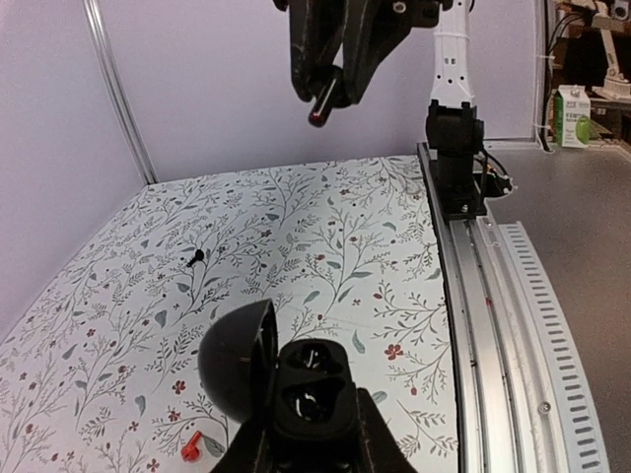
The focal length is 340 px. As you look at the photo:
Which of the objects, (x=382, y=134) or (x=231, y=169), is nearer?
(x=382, y=134)

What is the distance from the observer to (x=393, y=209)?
1.708ft

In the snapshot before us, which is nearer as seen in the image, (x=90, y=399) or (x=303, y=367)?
(x=303, y=367)

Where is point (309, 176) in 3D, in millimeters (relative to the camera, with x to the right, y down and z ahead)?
(-7, -111, 672)

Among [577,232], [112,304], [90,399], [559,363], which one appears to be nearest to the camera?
[559,363]

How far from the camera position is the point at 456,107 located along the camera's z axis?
1.394ft

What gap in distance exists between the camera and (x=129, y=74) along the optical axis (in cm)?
73.2

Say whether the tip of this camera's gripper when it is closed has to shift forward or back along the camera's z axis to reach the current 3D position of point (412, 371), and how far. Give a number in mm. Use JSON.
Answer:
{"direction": "forward", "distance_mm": 195}

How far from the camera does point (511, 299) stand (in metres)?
0.327

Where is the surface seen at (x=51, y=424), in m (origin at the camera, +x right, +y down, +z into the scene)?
(-0.316, 0.233, 0.275)

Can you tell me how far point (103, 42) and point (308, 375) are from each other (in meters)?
0.963

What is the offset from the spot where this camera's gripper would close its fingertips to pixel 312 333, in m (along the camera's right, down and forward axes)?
(-0.001, 0.057, 0.257)

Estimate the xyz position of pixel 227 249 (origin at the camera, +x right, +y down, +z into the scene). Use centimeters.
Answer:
(-13.3, 2.8, 51.3)

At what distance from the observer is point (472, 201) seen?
48.0 cm

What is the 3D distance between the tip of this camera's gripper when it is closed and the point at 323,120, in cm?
8.8

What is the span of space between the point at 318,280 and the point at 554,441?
0.320 m

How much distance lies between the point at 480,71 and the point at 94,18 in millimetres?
950

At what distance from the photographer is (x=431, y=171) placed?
23.08 inches

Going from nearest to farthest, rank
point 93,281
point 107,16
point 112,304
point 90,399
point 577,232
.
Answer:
1. point 90,399
2. point 577,232
3. point 112,304
4. point 93,281
5. point 107,16

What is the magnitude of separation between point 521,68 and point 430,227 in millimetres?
448

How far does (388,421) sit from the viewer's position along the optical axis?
253mm

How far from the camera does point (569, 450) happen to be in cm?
17.8

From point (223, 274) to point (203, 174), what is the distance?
49.6cm

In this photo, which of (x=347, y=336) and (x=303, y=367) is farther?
(x=347, y=336)

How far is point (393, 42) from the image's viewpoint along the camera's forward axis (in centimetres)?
13.8

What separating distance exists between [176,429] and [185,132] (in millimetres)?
727

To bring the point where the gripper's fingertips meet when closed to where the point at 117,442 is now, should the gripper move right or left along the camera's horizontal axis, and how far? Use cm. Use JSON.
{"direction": "left", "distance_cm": 20.2}
